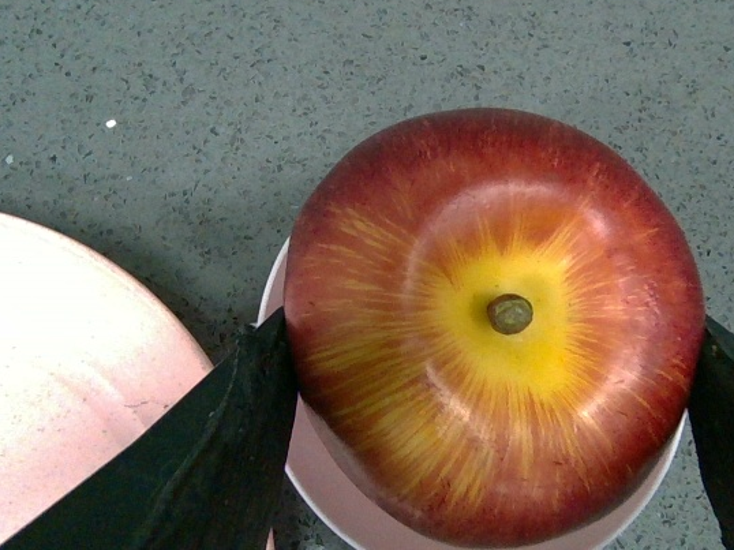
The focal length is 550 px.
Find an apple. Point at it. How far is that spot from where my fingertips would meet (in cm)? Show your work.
Where the fingertips would meet: at (489, 330), depth ≈ 10.2 cm
Apple: at (494, 307), depth ≈ 8.2 cm
Forward = object depth − fingertip depth = 8.2 − 10.2 = -2.0 cm
Right of the fingertips ≈ -0.1 cm
Down from the fingertips ≈ -0.7 cm
Straight-line distance = √(forward² + right² + down²) = √((-2.0)² + (-0.1)² + (-0.7)²) = 2.1 cm
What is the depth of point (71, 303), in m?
0.160
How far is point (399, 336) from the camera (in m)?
0.082
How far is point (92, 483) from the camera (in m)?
0.060
